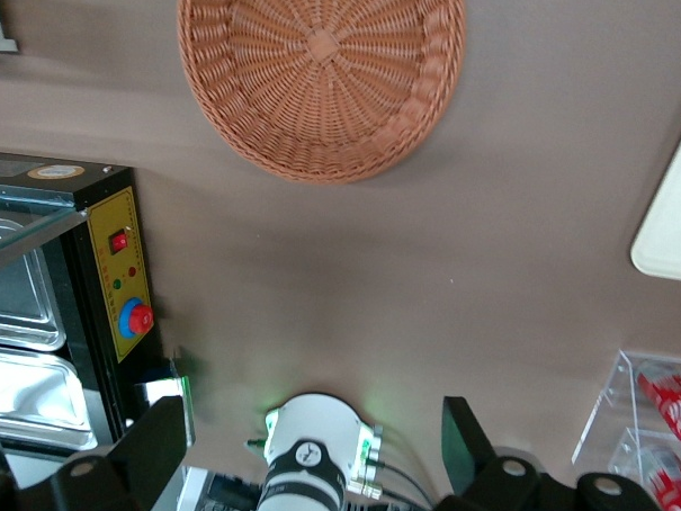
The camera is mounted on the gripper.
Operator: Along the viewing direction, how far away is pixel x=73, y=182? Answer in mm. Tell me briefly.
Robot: From the viewpoint of this photo, pixel x=73, y=182 is 517 mm away.
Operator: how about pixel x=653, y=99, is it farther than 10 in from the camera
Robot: yes
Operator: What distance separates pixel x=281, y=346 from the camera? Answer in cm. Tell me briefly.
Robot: Pixel x=281, y=346 has a depth from the camera of 69.0 cm.
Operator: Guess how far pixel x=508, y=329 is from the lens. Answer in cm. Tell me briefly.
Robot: The depth of pixel x=508, y=329 is 61.5 cm.
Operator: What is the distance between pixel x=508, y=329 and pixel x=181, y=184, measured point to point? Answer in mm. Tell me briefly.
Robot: From pixel x=508, y=329 to pixel x=181, y=184 it is 497 mm.
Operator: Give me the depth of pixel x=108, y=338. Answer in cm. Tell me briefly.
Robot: Pixel x=108, y=338 has a depth from the camera of 57.8 cm.
